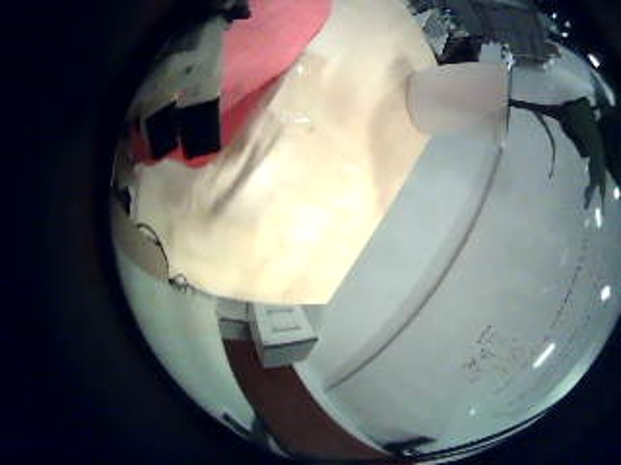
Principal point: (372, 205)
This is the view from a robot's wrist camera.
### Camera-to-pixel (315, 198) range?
9.4 inches

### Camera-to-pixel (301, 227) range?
9.5 inches

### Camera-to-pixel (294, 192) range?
8.3 inches

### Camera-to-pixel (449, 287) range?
22.6 inches

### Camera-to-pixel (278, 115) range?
6.1 inches

